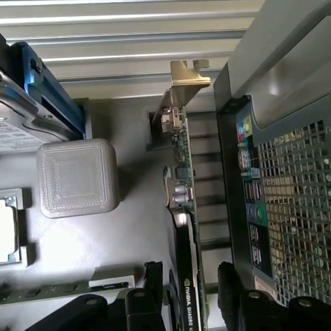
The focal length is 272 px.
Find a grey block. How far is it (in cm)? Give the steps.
Position in the image: (78, 178)
Endpoints: (39, 182), (117, 174)
Size in the image = sqrt((117 - 39)^2 + (182 - 174)^2) = 78 px
Actual size: about 2.9 cm
Distance from the camera = focal length * actual size / size in the image = 272 * 2.9 / 78 = 10.1 cm
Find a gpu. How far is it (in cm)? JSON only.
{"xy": [183, 207], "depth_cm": 17.6}
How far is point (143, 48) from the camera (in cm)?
25.8
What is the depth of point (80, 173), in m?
0.102
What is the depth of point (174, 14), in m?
0.262
